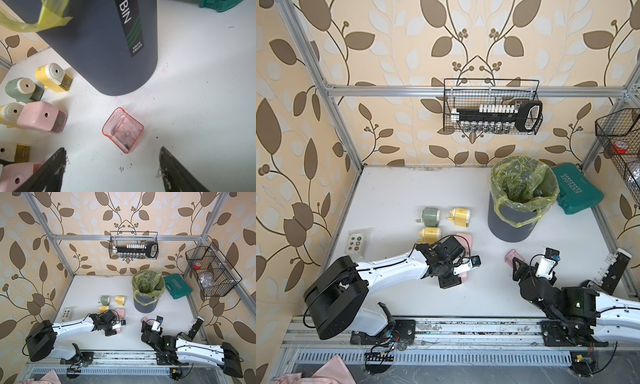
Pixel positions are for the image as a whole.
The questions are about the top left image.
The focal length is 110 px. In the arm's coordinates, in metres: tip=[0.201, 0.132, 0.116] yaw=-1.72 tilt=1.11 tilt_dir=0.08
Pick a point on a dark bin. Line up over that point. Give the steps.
Dark bin: pixel (97, 49)
Where the gripper would land: (140, 164)
Offset right in the picture ≈ -0.014 m
Offset up in the picture ≈ 0.118 m
Picture right, in the arm's axes = (cos(yaw), sin(yaw)) = (cos(-1.72), sin(-1.72)) = (-0.149, -0.989)
Picture up, in the arm's axes = (-sin(yaw), cos(yaw)) = (0.989, -0.149)
Move = offset right · picture right + offset up · picture up = -0.014 · (-0.149, -0.989) + 0.118 · (0.989, -0.149) = (0.119, -0.004) m
New position = tip + move = (0.201, 0.132) + (0.119, -0.004) = (0.320, 0.128) m
Distance to move = √(0.119² + (-0.004)²) = 0.119 m
Lined up already (within 0.02 m)? 0.119 ≥ 0.02, so no
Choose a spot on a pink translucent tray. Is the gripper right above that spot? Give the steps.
Pink translucent tray: pixel (123, 130)
Where the gripper would land: (140, 164)
Offset right in the picture ≈ -0.026 m
Offset up in the picture ≈ 0.053 m
Picture right, in the arm's axes = (cos(yaw), sin(yaw)) = (cos(-1.72), sin(-1.72)) = (-0.149, -0.989)
Picture up, in the arm's axes = (-sin(yaw), cos(yaw)) = (0.989, -0.149)
Move = offset right · picture right + offset up · picture up = -0.026 · (-0.149, -0.989) + 0.053 · (0.989, -0.149) = (0.056, 0.018) m
New position = tip + move = (0.201, 0.132) + (0.056, 0.018) = (0.257, 0.150) m
Distance to move = √(0.056² + 0.018²) = 0.059 m
Lined up (within 0.02 m)? 0.059 ≥ 0.02, so no
